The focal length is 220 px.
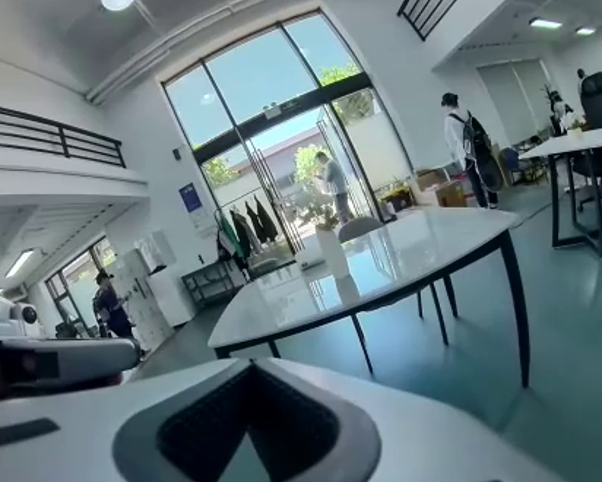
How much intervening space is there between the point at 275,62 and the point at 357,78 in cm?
154.7

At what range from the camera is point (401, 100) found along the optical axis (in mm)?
3484

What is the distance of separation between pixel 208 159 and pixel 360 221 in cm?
329.1

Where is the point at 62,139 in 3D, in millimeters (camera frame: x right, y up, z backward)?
(-3268, 1537, -1833)

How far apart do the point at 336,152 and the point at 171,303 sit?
409.9 cm

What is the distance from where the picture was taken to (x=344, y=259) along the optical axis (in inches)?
30.94

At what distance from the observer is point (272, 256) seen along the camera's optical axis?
4039 mm

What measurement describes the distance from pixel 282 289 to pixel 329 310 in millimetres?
358

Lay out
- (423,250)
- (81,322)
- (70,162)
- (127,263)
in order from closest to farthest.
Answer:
(423,250)
(70,162)
(127,263)
(81,322)

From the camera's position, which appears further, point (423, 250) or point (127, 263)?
point (127, 263)

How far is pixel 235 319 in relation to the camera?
2.575ft

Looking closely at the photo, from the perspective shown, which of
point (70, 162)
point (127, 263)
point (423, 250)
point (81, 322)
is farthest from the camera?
point (81, 322)

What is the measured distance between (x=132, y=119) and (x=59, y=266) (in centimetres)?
418.3

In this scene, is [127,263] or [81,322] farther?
[81,322]

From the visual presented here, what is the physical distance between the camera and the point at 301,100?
11.954ft

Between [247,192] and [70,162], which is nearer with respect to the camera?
[70,162]

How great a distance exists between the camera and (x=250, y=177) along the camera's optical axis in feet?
12.450

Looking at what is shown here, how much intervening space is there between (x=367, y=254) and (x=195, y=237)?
11.328ft

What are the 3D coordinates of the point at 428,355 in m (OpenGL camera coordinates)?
(0.764, -0.644, -1.145)

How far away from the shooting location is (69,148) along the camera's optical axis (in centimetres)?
198.1

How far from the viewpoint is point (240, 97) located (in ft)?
11.757

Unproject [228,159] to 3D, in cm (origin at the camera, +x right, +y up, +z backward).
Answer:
(-127.1, 149.7, -372.9)

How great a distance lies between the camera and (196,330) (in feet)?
9.628
